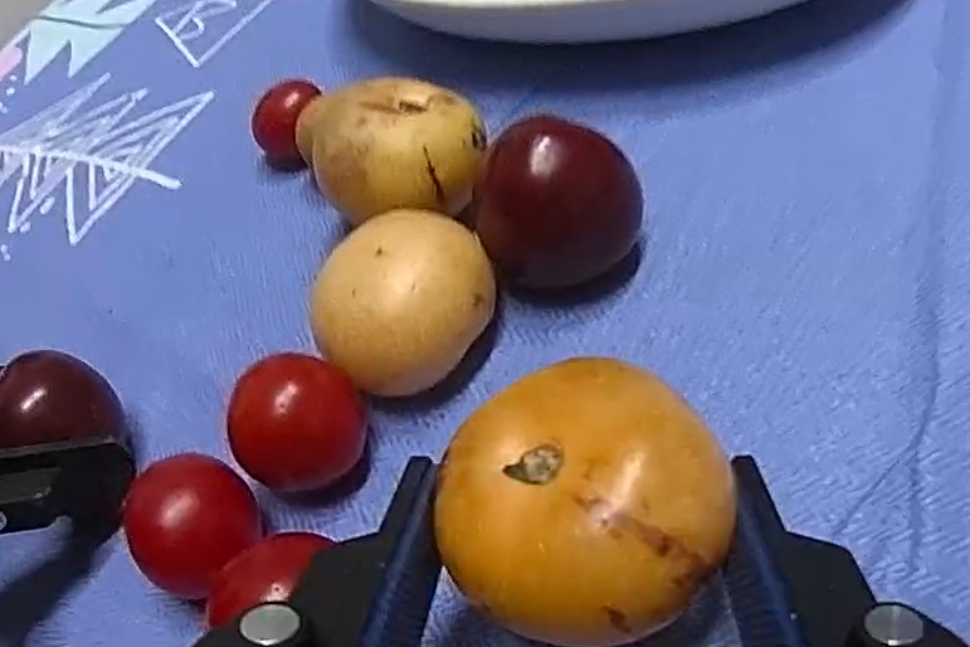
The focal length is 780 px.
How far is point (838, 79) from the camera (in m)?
0.23
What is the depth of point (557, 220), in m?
0.17
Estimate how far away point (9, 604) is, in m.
0.15
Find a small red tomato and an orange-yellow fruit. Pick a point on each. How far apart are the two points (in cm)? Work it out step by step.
Small red tomato: at (188, 512), depth ≈ 13.5 cm
Orange-yellow fruit: at (586, 495), depth ≈ 9.9 cm
Offset across the image ≈ 8.0 cm
Depth offset = 13.5 − 9.9 = 3.6 cm
Distance = √(offset across the image² + depth offset²) = √(8.0² + 3.6²) = 8.8 cm
